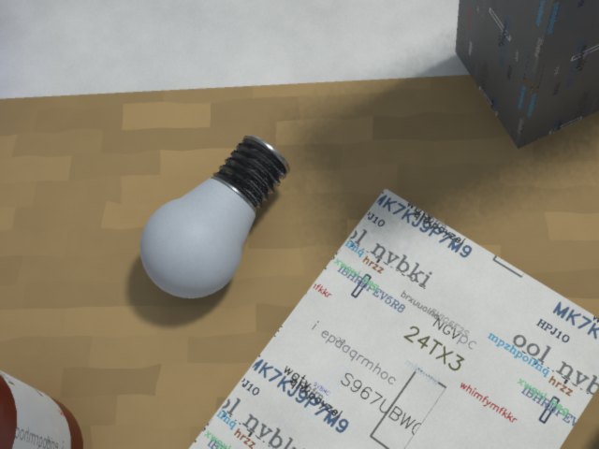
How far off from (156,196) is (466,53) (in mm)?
157

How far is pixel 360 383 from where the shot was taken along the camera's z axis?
0.351 m

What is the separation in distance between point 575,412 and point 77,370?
20.7 centimetres

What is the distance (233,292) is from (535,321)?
0.128 metres

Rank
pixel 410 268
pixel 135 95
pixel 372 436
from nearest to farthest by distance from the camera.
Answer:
1. pixel 372 436
2. pixel 410 268
3. pixel 135 95

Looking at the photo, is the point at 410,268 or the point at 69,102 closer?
the point at 410,268

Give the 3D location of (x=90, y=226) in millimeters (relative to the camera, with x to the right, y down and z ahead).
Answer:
(-97, 1, 404)

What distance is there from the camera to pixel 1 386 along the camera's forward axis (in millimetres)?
300

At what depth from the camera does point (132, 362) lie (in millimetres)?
376

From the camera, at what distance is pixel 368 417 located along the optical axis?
1.132 ft

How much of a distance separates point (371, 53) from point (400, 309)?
133mm

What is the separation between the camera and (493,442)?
0.336 m

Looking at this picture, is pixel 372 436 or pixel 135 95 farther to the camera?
pixel 135 95

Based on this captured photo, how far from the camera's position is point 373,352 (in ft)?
1.164

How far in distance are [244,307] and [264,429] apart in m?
0.057

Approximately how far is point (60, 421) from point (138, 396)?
0.037 metres

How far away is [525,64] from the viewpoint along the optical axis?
1.114ft

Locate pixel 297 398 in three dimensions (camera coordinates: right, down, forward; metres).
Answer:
(-0.001, 0.070, 0.351)

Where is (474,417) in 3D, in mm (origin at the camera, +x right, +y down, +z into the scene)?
(68, 75, 340)

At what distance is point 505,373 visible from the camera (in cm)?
34.5

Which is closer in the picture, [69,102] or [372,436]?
[372,436]

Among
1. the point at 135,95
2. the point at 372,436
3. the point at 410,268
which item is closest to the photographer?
the point at 372,436

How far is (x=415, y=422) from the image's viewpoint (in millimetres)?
342
